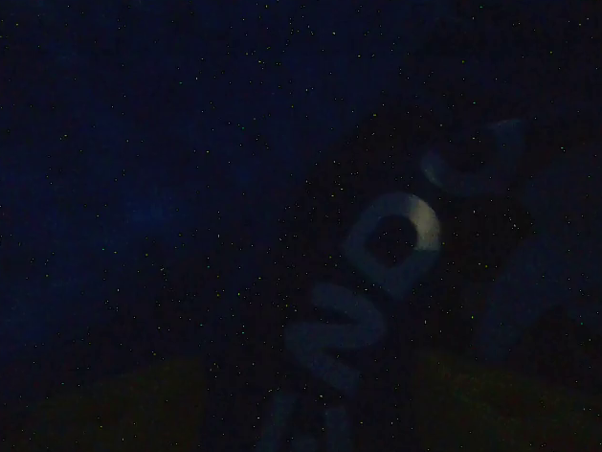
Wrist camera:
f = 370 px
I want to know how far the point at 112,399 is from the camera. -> 7.2 cm.
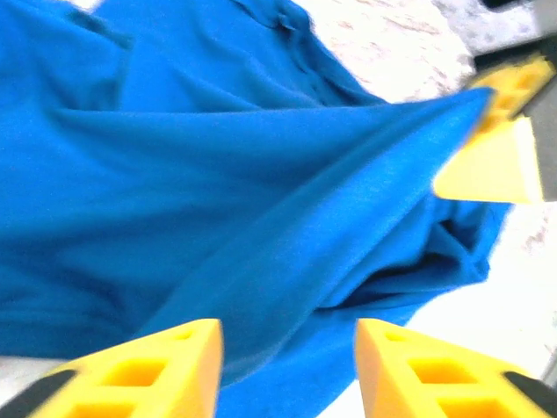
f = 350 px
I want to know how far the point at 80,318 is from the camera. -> 19.8 cm.
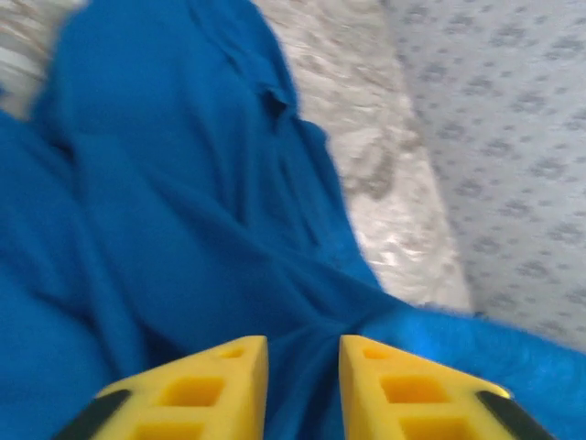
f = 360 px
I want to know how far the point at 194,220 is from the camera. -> 25.1 cm.
